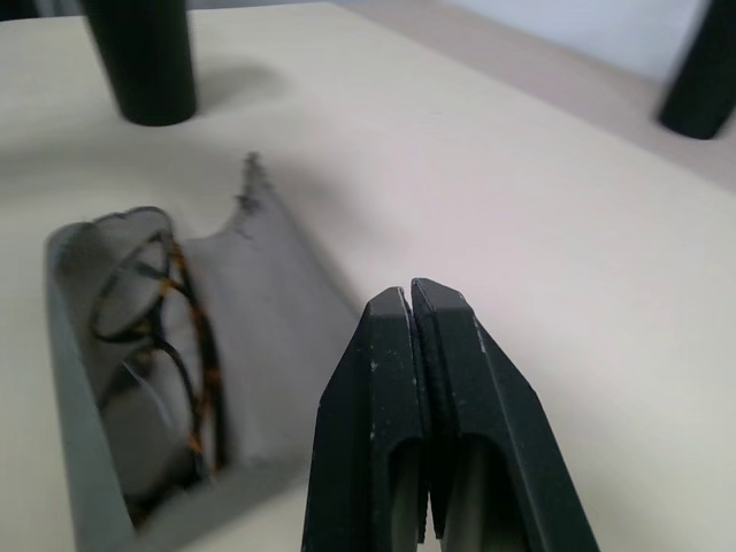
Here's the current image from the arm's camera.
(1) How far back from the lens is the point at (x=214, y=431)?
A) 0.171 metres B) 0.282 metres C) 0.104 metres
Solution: A
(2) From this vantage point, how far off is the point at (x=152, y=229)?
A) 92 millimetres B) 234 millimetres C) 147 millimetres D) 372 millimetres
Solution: B
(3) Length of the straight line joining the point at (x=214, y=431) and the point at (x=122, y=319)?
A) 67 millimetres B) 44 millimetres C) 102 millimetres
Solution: A
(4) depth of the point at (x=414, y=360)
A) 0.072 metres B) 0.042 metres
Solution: A
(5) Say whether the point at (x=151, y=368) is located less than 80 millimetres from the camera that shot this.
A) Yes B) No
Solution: B
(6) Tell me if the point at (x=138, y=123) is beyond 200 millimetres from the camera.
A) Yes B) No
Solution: A
